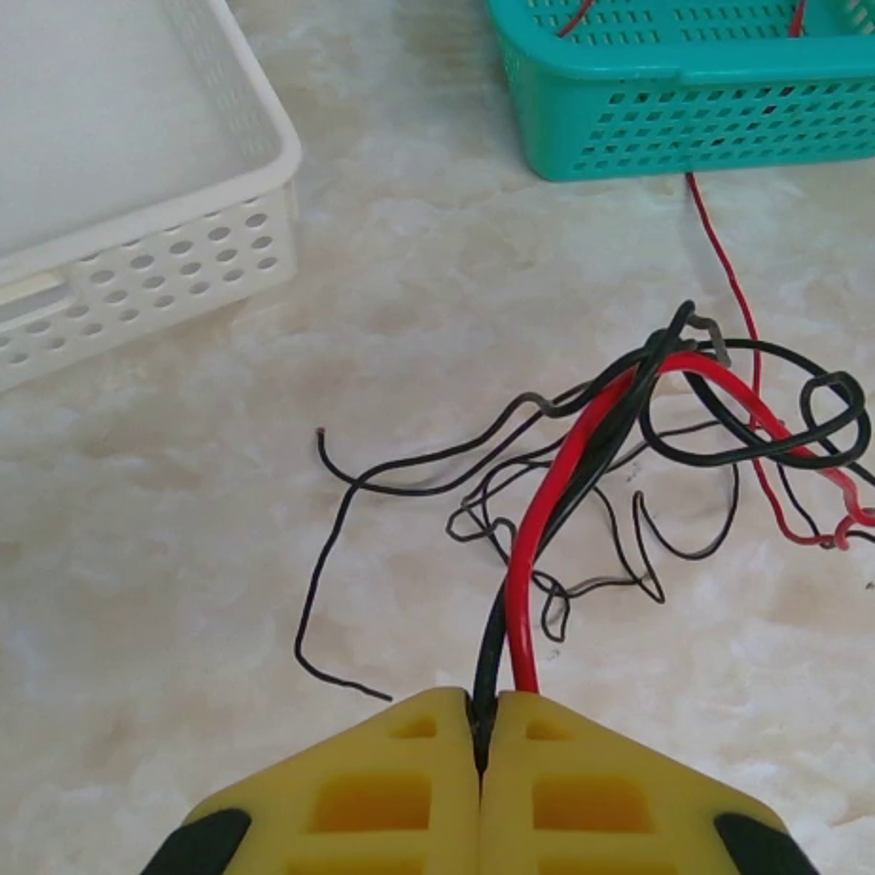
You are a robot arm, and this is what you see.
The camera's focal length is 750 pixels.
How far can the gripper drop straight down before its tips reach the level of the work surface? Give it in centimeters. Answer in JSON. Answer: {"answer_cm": 19.4}
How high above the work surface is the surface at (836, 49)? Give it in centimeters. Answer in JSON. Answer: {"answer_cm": 10.5}
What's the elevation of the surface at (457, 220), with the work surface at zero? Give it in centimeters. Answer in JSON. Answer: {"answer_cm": 0.0}
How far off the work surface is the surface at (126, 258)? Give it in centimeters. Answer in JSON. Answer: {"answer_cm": 6.1}
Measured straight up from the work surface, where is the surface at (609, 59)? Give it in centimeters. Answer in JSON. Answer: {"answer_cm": 10.4}
